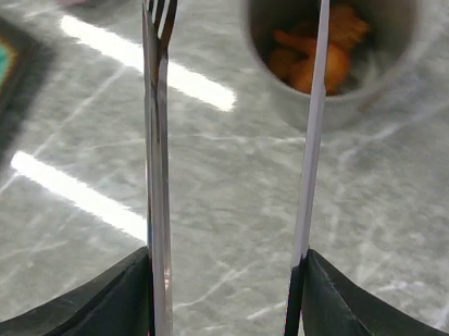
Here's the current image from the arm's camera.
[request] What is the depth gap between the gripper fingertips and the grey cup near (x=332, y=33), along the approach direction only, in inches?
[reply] 9.7 inches
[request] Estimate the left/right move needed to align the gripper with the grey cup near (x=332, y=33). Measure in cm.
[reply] right: 7.6 centimetres
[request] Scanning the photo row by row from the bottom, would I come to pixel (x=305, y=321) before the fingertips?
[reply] yes
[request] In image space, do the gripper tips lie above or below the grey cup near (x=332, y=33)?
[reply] below
